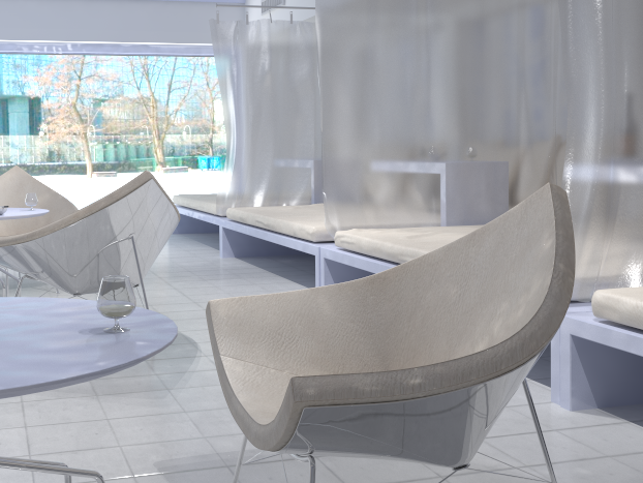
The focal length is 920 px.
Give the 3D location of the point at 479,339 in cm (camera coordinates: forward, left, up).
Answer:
(200, -33, -21)

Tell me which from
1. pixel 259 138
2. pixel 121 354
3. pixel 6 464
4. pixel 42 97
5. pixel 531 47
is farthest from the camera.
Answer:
pixel 42 97

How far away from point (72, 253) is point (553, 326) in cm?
264

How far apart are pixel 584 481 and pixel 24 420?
1654 mm

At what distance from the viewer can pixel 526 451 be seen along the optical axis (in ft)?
8.61

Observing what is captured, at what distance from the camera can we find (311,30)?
7.26 m

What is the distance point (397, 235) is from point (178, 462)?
2.40 m

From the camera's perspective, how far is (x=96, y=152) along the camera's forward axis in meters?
11.2

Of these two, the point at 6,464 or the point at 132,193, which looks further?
the point at 132,193

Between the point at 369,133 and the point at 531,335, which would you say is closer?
the point at 531,335

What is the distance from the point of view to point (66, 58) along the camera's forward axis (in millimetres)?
10989

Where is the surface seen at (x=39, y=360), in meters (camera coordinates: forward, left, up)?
(1.34, 0.42, -0.18)

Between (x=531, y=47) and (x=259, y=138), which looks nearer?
(x=531, y=47)

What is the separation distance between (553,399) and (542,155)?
268cm

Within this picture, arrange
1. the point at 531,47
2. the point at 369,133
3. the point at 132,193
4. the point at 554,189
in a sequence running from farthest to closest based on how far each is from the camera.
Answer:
the point at 531,47
the point at 369,133
the point at 132,193
the point at 554,189

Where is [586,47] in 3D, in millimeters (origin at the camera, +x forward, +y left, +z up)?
(3003, -852, 628)

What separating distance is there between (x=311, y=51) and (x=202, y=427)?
4.92 metres

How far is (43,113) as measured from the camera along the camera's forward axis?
10955 mm

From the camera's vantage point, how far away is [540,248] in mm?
1951

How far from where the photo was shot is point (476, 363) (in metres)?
1.57

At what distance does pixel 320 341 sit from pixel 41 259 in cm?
200

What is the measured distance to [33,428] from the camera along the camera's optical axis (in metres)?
2.78

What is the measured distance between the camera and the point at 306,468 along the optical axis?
8.10 feet
